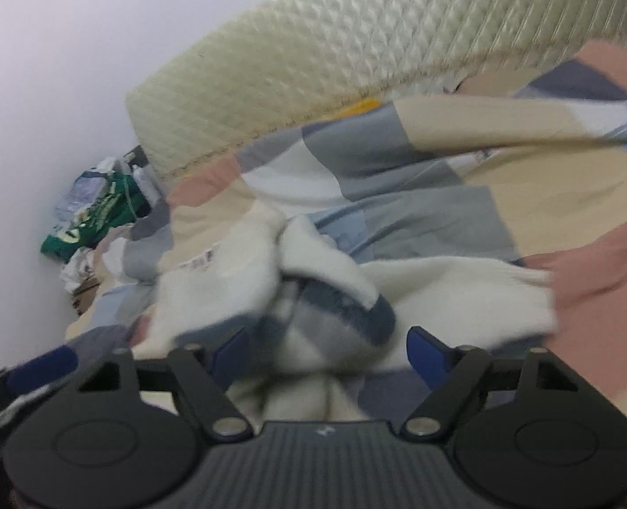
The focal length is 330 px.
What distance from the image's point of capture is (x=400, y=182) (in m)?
0.438

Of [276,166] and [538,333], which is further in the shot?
[276,166]

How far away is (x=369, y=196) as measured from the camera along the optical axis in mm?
466

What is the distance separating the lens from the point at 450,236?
33.7 centimetres

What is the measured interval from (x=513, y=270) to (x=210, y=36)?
3.208 feet

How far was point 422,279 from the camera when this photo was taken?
29.1 cm

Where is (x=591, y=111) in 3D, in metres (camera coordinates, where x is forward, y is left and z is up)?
(0.305, -0.388, 0.203)

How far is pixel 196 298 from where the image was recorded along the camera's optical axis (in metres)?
0.238

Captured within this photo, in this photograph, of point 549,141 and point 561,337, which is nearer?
point 561,337

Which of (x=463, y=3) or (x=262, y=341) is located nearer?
(x=262, y=341)

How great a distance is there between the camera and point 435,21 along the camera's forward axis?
0.640 m

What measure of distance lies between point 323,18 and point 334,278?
0.782 meters

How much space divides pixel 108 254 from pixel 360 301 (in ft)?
2.628

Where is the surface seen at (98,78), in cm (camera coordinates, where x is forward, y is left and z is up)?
(98.2, 88.1, 70.6)

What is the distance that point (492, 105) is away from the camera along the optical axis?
0.378 metres

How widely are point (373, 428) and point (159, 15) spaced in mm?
1285

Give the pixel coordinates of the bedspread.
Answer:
(611, 289)

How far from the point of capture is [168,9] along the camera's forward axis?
2.669 ft
